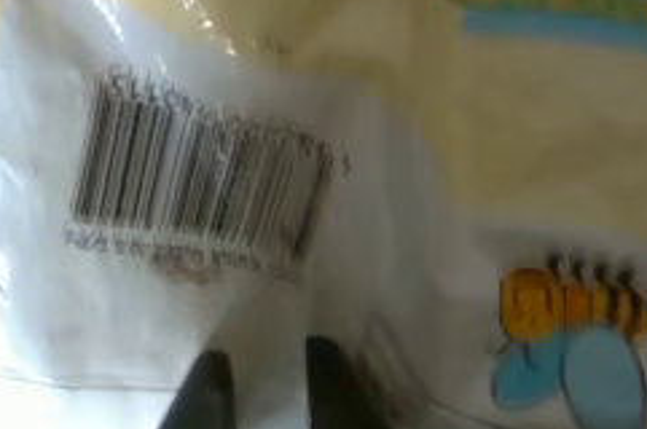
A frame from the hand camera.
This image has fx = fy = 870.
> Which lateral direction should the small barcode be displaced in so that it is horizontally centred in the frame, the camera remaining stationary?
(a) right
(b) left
(a)
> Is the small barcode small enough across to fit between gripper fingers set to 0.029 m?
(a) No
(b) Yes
(b)
